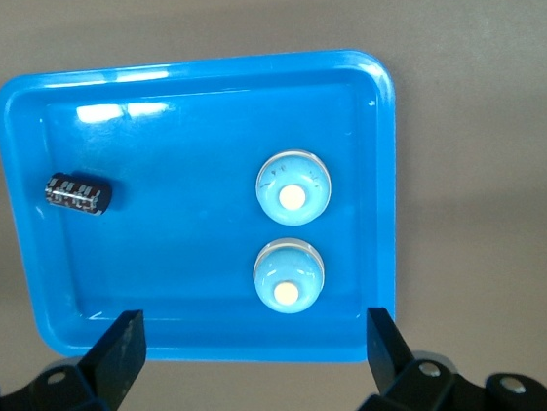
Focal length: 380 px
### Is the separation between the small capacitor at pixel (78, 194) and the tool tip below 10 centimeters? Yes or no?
no

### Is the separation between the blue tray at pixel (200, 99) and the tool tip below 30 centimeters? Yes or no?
yes

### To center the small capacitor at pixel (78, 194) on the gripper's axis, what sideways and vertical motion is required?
left 16.2 centimeters, then up 2.7 centimeters

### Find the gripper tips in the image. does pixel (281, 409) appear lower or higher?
lower

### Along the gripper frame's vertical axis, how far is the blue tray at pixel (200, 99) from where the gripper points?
up 10.8 centimeters

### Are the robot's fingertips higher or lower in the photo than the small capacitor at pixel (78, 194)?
lower

